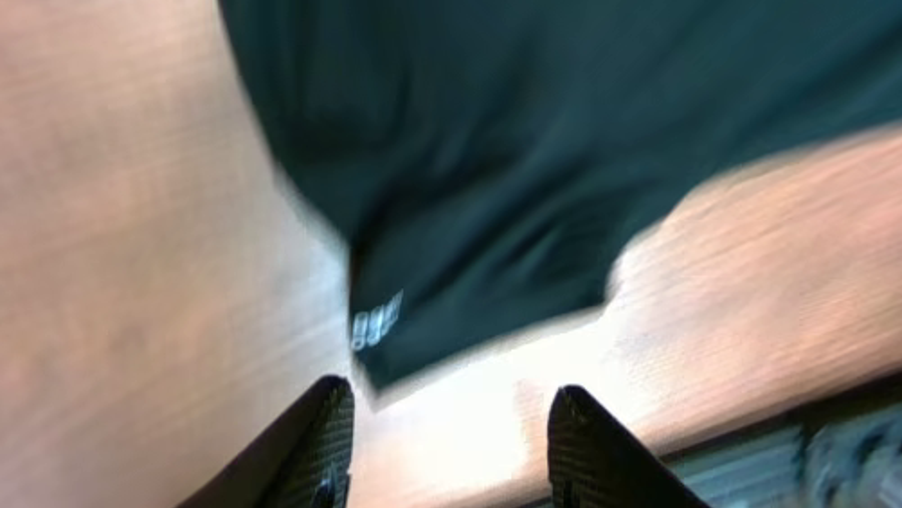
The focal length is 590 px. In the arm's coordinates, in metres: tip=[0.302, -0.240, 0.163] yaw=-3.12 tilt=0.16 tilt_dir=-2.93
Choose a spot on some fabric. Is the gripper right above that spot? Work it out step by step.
Fabric: pixel (535, 44)
Going straight down, the gripper lands at: (392, 114)
Gap right in the picture ≈ 0.060 m
Gap up in the picture ≈ 0.029 m
Picture right, in the arm's axes = (cos(yaw), sin(yaw)) = (cos(-3.12), sin(-3.12)) = (-1.000, -0.022)
Picture up, in the arm's axes = (-sin(yaw), cos(yaw)) = (0.022, -1.000)
Move = gap right × picture right + gap up × picture up = 0.060 × (-1.000, -0.022) + 0.029 × (0.022, -1.000) = (-0.059, -0.030) m
Goal = tip + move = (0.302, -0.240) + (-0.059, -0.030) = (0.243, -0.270) m
Length of the move = √((-0.059)² + (-0.030)²) = 0.066 m
Lined up (within 0.02 m)? 0.066 ≥ 0.02, so no
